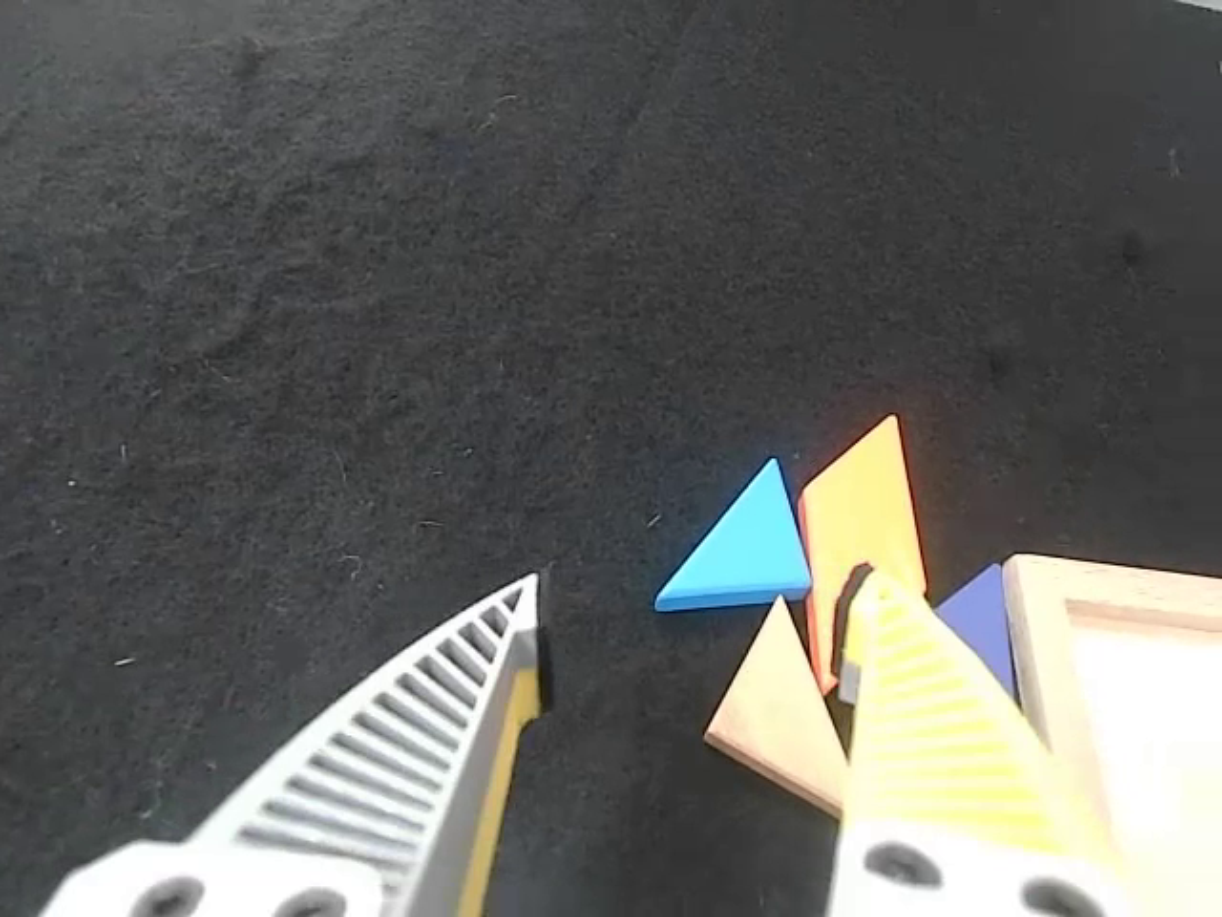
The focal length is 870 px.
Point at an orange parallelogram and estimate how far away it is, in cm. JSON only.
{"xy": [862, 505], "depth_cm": 19.8}
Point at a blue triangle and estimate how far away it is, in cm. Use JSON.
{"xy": [739, 549], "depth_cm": 19.0}
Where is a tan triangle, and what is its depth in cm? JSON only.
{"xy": [779, 711], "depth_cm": 17.4}
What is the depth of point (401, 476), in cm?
20.3
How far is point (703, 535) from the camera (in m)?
0.202
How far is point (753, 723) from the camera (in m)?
0.172
